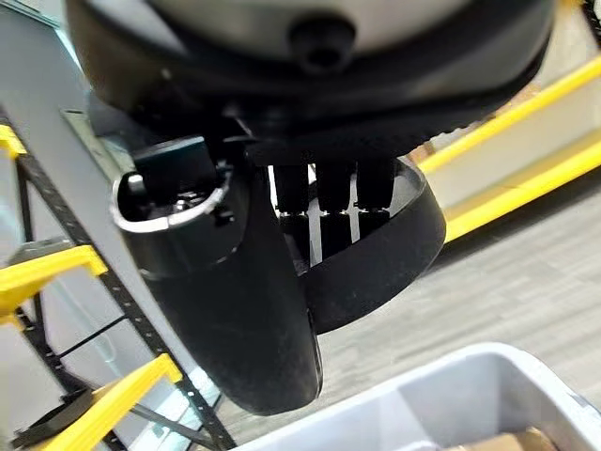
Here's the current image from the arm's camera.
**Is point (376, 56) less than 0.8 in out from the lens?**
Nope

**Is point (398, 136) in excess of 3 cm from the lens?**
Yep

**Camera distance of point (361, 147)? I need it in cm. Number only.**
6.8

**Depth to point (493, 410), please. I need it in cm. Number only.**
30.6

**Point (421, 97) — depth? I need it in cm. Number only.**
5.2

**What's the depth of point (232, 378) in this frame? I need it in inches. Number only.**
2.9

